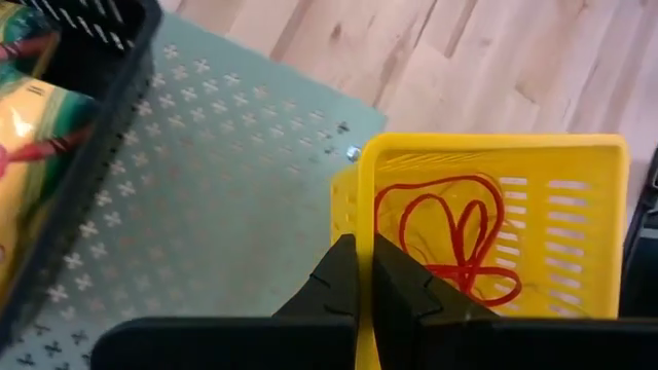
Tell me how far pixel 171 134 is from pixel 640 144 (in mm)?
561

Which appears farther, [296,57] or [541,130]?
[541,130]

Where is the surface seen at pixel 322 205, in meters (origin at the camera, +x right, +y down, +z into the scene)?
(-0.005, 0.009, 0.183)

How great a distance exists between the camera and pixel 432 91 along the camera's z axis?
36.9cm

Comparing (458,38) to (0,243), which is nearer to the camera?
(0,243)

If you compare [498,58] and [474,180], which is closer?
[474,180]

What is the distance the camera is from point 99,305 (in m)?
0.158

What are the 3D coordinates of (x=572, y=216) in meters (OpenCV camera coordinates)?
(0.102, 0.012, 0.140)

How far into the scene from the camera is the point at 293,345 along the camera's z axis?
0.035 metres

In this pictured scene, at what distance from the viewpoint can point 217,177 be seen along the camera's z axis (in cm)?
17.2

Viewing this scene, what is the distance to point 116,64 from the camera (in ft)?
0.522

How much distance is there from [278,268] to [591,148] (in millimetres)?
150

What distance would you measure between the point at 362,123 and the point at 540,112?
323 millimetres

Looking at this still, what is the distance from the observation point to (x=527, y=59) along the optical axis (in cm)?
40.1

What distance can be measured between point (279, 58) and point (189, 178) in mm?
204

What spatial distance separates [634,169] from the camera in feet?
1.428

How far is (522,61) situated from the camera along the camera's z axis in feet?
1.310
